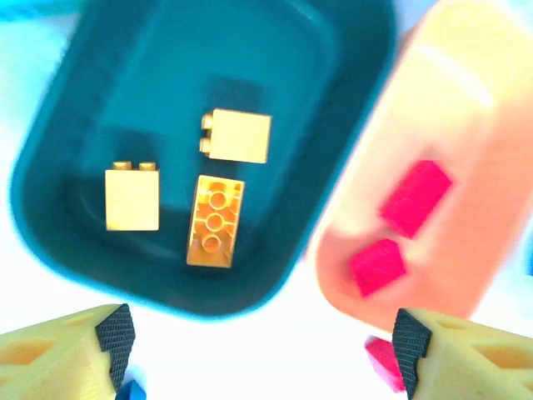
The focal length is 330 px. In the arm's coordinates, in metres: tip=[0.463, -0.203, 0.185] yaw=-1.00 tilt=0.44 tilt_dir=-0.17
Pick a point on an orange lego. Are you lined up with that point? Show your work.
Orange lego: at (219, 195)
Going straight down, the gripper lands at: (200, 224)
Gap right in the image ≈ 0.014 m
Gap up in the image ≈ 0.020 m
Image right, in the arm's axes = (cos(yaw), sin(yaw)) = (cos(-1.00), sin(-1.00)) = (0.540, -0.841)
Image up, in the arm's axes = (-sin(yaw), cos(yaw)) = (0.841, 0.540)
Move = gap right · image right + gap up · image up = 0.014 · (0.540, -0.841) + 0.020 · (0.841, 0.540) = (0.024, -0.001) m
New position = tip + move = (0.463, -0.203) + (0.024, -0.001) = (0.487, -0.204) m
Distance to move = √(0.024² + (-0.001)²) = 0.024 m
Lined up (within 0.02 m)? 0.024 ≥ 0.02, so no
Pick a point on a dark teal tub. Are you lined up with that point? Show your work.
Dark teal tub: at (148, 64)
Going straight down, the gripper lands at: (200, 224)
Gap right in the image ≈ -0.031 m
Gap up in the image ≈ 0.111 m
Image right, in the arm's axes = (cos(yaw), sin(yaw)) = (cos(-1.00), sin(-1.00)) = (0.540, -0.841)
Image up, in the arm's axes = (-sin(yaw), cos(yaw)) = (0.841, 0.540)
Move = gap right · image right + gap up · image up = -0.031 · (0.540, -0.841) + 0.111 · (0.841, 0.540) = (0.077, 0.086) m
New position = tip + move = (0.463, -0.203) + (0.077, 0.086) = (0.540, -0.117) m
Distance to move = √(0.077² + 0.086²) = 0.115 m
Lined up (within 0.02 m)? 0.115 ≥ 0.02, so no
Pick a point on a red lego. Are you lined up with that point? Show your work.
Red lego: at (425, 185)
Going straight down, the gripper lands at: (200, 224)
Gap right in the image ≈ 0.189 m
Gap up in the image ≈ 0.024 m
Image right, in the arm's axes = (cos(yaw), sin(yaw)) = (cos(-1.00), sin(-1.00)) = (0.540, -0.841)
Image up, in the arm's axes = (-sin(yaw), cos(yaw)) = (0.841, 0.540)
Move = gap right · image right + gap up · image up = 0.189 · (0.540, -0.841) + 0.024 · (0.841, 0.540) = (0.122, -0.146) m
New position = tip + move = (0.463, -0.203) + (0.122, -0.146) = (0.585, -0.349) m
Distance to move = √(0.122² + (-0.146)²) = 0.190 m
Lined up (within 0.02 m)? 0.190 ≥ 0.02, so no
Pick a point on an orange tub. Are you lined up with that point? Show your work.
Orange tub: at (454, 107)
Going straight down, the gripper lands at: (200, 224)
Gap right in the image ≈ 0.233 m
Gap up in the image ≈ 0.093 m
Image right, in the arm's axes = (cos(yaw), sin(yaw)) = (cos(-1.00), sin(-1.00)) = (0.540, -0.841)
Image up, in the arm's axes = (-sin(yaw), cos(yaw)) = (0.841, 0.540)
Move = gap right · image right + gap up · image up = 0.233 · (0.540, -0.841) + 0.093 · (0.841, 0.540) = (0.204, -0.146) m
New position = tip + move = (0.463, -0.203) + (0.204, -0.146) = (0.667, -0.349) m
Distance to move = √(0.204² + (-0.146)²) = 0.251 m
Lined up (within 0.02 m)? 0.251 ≥ 0.02, so no
